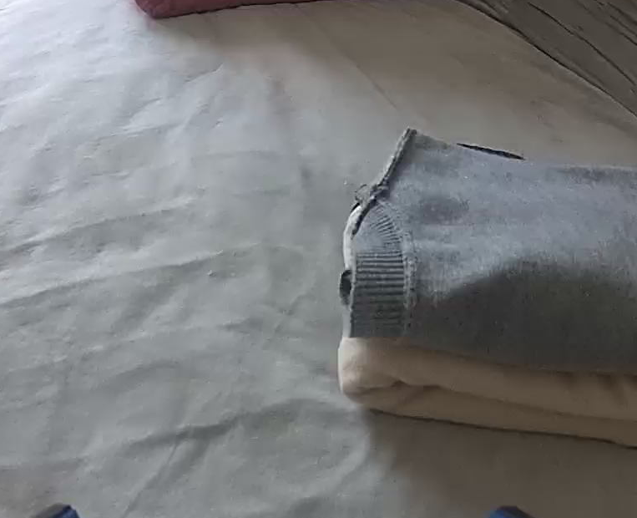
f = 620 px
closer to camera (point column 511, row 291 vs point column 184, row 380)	point column 511, row 291
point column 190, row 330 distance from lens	35.2 cm
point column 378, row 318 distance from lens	27.2 cm
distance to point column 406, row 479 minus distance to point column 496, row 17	-47.3 cm
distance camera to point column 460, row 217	30.0 cm
